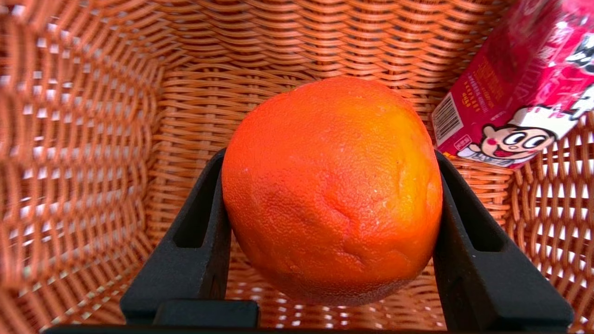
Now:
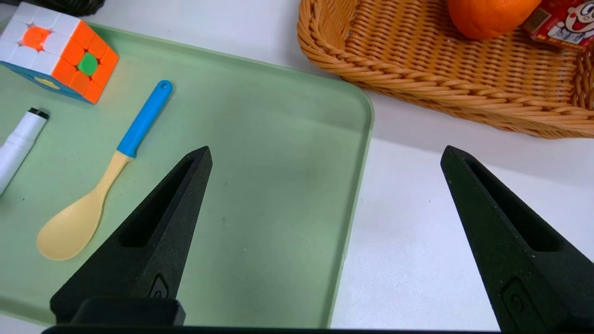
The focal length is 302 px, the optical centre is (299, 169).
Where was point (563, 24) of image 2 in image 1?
[479, 148]
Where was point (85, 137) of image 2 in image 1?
out of view
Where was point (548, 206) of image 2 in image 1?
out of view
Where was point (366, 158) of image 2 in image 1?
out of view
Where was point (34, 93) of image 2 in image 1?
out of view
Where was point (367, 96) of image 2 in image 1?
hidden
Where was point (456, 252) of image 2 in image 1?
out of view
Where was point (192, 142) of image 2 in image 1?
out of view
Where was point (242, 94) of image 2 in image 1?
out of view
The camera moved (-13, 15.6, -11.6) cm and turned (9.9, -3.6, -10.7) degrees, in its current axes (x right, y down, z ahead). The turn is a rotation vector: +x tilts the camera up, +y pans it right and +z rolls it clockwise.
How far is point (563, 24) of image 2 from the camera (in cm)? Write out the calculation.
Match in image 1: (479, 148)
Lens distortion: small
Without the rotation = (479, 148) rotated by (-9.9, 3.6, 10.7) degrees = (504, 238)
Shift in y = 238 - 24 = 214 px
Pixels from centre = 238 - 169 = 69 px
Depth = (focal length * move down - pixels from centre * move ahead) / shift = (302 * 15.6 - 69 * (-11.6)) / 214 = (4711.2 - (-800.4)) / 214 = 5511.6 / 214 = 25.8 cm
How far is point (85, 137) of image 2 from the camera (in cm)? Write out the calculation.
Match in image 1: out of view, so can't triangulate
Depth by eye: about 28.4 cm
